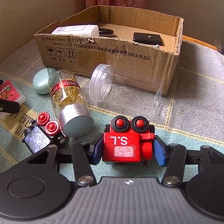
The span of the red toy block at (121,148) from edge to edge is four centimetres.
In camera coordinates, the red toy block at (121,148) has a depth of twelve centimetres.
